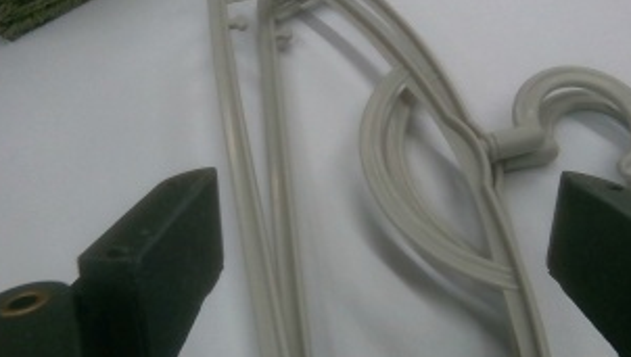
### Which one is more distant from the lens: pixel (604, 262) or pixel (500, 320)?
pixel (500, 320)

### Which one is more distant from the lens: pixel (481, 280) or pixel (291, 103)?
pixel (291, 103)

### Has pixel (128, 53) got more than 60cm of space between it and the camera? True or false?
False

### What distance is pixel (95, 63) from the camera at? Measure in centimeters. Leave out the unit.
29.2

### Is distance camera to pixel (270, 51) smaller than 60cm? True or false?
True

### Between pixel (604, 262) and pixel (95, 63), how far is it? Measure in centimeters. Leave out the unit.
29.8

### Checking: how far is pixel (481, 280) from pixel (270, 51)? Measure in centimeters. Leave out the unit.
17.8

